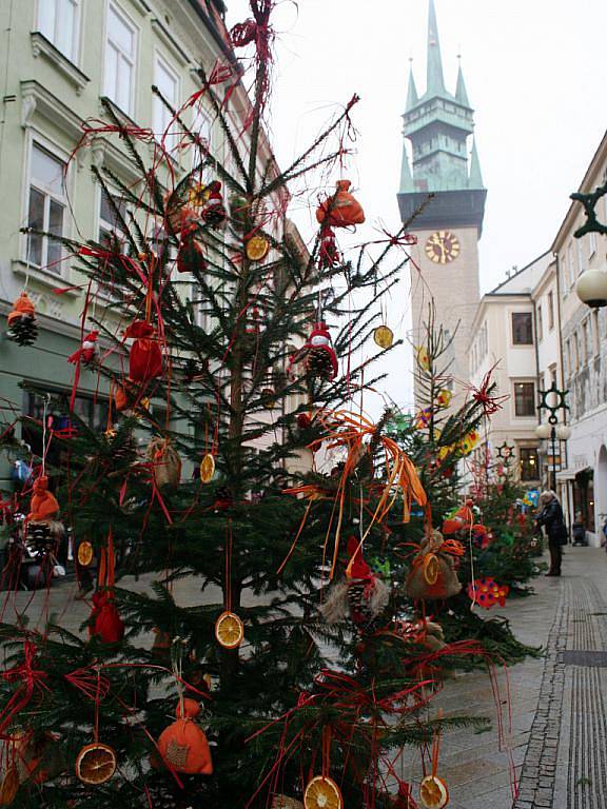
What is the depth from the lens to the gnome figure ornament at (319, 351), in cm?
271.9
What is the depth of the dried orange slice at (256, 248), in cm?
290.4
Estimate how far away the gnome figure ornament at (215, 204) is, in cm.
296.5
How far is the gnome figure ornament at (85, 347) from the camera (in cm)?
308.4
